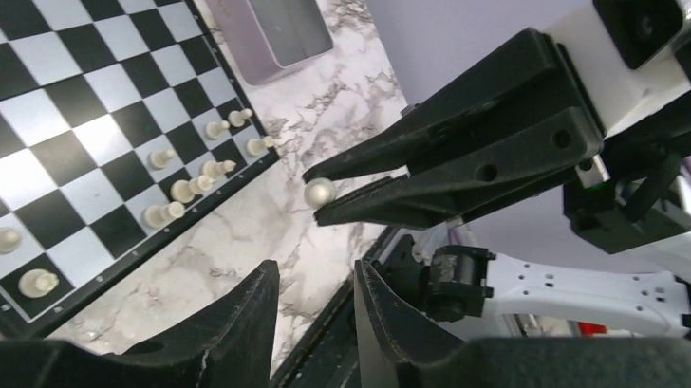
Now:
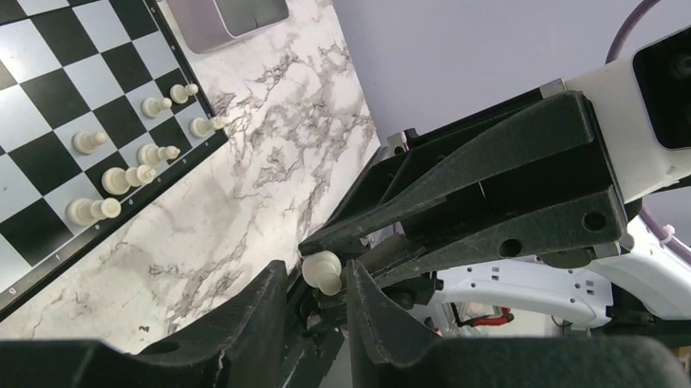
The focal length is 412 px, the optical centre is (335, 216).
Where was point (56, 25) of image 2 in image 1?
[138, 66]
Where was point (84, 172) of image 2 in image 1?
[156, 183]
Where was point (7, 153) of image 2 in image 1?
[99, 167]
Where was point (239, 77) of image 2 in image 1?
[291, 104]
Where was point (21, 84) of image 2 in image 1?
[111, 114]
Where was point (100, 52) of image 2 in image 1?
[171, 86]
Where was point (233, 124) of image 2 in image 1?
[285, 146]
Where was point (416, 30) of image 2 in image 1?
[460, 52]
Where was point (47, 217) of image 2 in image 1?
[128, 220]
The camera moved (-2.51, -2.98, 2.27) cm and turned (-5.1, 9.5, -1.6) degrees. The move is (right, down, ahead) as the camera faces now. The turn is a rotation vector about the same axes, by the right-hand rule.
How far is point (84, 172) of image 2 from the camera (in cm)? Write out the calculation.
In image 1: (156, 183)
Lens distortion: small
Corrected for the turn = (156, 183) rotated by (5.1, -9.5, 1.6) degrees = (66, 134)
Shift in y = 134 - 172 = -38 px
Pixels from centre = 134 - 216 = -82 px
Depth = (focal length * move down - pixels from centre * move ahead) / shift = (412 * (-2.98) - (-82) * 2.27) / (-38) = (-1227.76 - (-186.14)) / (-38) = -1041.62 / (-38) = 27.4 cm
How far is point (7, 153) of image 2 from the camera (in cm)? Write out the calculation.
In image 1: (99, 167)
Lens distortion: small
Corrected for the turn = (99, 167) rotated by (5.1, -9.5, 1.6) degrees = (-5, 112)
Shift in y = 112 - 153 = -41 px
Pixels from centre = 112 - 216 = -104 px
Depth = (focal length * move down - pixels from centre * move ahead) / shift = (412 * (-2.98) - (-104) * 2.27) / (-41) = (-1227.76 - (-236.08)) / (-41) = -991.68 / (-41) = 24.2 cm
